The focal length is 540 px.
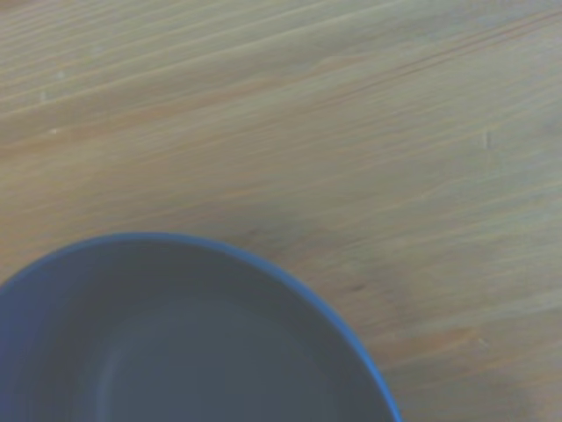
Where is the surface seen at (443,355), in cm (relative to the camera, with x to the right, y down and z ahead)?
(5.2, 4.5, 17.2)

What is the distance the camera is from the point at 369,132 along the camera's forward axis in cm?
18.3

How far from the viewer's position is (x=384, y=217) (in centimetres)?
18.0

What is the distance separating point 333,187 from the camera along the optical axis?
18.4 centimetres

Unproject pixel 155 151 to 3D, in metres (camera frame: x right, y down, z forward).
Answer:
(-0.045, -0.023, 0.196)

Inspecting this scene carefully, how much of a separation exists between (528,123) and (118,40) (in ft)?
0.482

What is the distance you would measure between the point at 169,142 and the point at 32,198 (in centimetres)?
5.6

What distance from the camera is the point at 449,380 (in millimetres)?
171

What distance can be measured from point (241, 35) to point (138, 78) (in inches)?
1.63

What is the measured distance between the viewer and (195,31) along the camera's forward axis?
19.8 cm

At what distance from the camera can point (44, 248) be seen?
0.657ft

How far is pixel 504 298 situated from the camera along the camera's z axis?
0.560ft

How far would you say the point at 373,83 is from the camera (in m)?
0.185

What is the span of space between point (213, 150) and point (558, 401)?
0.137 meters

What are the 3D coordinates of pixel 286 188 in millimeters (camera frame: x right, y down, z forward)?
(2, -9, 186)

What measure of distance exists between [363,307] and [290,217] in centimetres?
3.9

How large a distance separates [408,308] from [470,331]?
0.020 m

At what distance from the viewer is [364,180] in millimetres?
182
